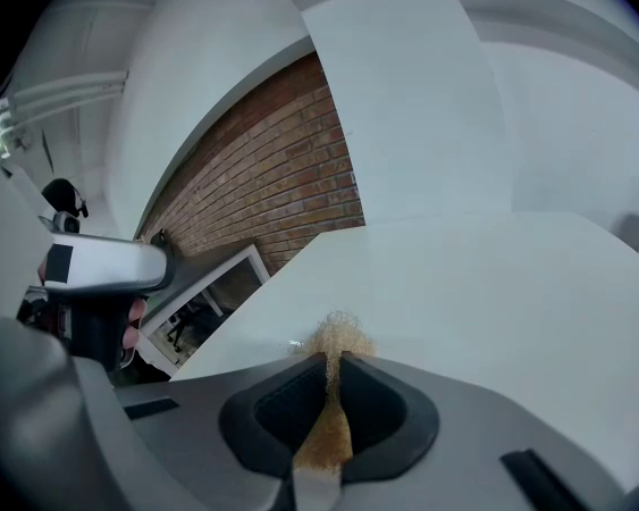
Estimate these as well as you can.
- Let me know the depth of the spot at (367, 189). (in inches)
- around 17.3 inches
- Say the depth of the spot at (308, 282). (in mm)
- around 288 millimeters
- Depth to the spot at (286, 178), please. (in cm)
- around 73.5 centimeters
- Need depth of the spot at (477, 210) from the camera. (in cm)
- around 32.7 centimeters
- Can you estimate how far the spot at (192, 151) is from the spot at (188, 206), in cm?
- around 43.3 centimeters
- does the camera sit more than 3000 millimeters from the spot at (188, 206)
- no
